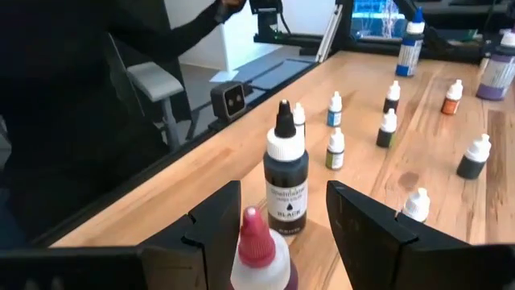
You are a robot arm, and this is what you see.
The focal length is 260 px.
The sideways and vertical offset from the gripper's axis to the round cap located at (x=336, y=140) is 70 mm right and 37 mm down.
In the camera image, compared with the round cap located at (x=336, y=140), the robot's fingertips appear lower.
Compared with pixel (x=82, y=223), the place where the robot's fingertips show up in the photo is higher.
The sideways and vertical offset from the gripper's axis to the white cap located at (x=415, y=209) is 109 mm right and 61 mm down.
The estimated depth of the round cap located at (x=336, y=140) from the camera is 281 mm.
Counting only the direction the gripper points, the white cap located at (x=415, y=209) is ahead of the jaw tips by 76 mm.
